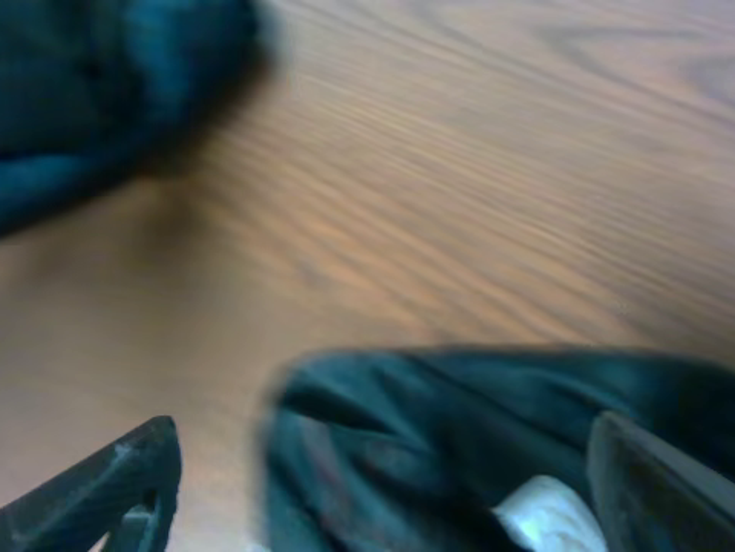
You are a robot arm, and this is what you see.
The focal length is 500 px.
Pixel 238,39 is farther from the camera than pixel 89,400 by 3.9in.
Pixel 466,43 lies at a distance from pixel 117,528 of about 14.3in.
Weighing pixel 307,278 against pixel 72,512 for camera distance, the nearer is pixel 72,512.
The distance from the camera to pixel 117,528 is 2.9in.
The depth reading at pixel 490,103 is 12.5in.
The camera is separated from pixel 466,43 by 13.9in.
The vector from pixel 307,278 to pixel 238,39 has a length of 7.6in.
